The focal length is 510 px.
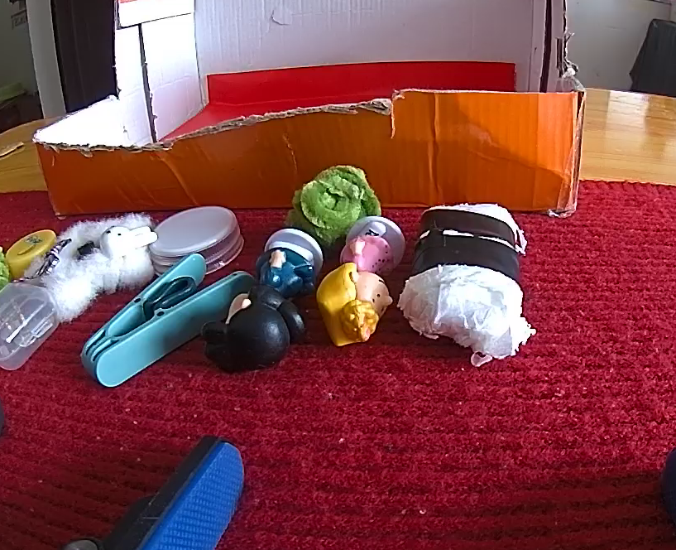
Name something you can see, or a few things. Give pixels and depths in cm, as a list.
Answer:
- sushi-shaped plush (467, 286): 13.3 cm
- green plush cabbage (335, 207): 17.5 cm

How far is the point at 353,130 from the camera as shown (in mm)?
186

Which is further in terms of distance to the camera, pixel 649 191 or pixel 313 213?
pixel 649 191

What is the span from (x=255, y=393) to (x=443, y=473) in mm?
56

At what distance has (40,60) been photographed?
5.246ft

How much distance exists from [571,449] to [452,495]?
3.1cm

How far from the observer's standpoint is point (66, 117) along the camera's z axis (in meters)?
0.265

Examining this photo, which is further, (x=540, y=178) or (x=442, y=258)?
(x=540, y=178)

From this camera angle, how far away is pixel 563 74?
8.88 inches

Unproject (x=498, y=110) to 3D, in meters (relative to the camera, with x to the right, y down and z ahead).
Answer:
(0.057, -0.061, 0.175)

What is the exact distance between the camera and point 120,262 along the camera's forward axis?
18.4 centimetres

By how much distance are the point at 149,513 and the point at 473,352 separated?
0.094m

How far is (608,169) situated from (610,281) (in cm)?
13.3

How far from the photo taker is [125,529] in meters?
0.076

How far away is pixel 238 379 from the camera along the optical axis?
5.57 inches

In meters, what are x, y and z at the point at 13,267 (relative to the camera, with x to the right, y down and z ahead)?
(-0.152, -0.005, 0.202)

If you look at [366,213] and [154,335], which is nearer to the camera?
[154,335]

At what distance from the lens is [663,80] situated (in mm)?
969
